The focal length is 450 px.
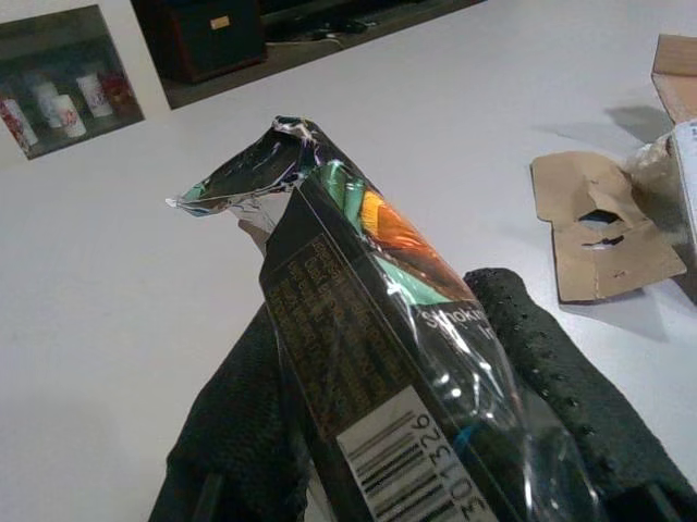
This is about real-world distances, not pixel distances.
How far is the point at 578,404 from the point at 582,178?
266 mm

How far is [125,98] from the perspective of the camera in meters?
0.87

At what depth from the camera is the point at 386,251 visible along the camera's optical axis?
0.06 metres

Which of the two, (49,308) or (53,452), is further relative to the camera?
(49,308)

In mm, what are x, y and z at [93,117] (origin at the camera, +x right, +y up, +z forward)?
(-514, 275, 868)

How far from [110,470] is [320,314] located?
0.15 meters

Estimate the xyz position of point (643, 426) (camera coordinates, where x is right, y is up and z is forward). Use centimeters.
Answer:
(3.9, -2.3, 6.0)

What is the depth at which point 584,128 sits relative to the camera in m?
0.36

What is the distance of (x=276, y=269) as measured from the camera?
7.2cm

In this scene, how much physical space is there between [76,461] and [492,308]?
0.18 m

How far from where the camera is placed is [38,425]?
187mm

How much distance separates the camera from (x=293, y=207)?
0.07 metres

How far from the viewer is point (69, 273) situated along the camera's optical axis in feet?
0.91

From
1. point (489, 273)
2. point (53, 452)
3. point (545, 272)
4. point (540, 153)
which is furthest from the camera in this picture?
point (540, 153)

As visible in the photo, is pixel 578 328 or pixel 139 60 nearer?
pixel 578 328

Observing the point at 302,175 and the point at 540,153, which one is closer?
the point at 302,175

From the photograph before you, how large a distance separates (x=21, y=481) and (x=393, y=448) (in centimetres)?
18.2

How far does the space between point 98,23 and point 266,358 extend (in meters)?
0.96

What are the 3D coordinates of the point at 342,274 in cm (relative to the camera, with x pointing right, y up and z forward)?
(-0.2, -0.2, 6.3)

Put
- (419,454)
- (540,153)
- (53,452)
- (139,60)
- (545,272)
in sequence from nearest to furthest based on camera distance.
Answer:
(419,454) < (53,452) < (545,272) < (540,153) < (139,60)

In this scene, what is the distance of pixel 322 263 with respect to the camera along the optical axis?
2.61 inches

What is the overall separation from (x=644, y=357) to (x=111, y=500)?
0.21 m

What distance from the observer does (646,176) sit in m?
0.27
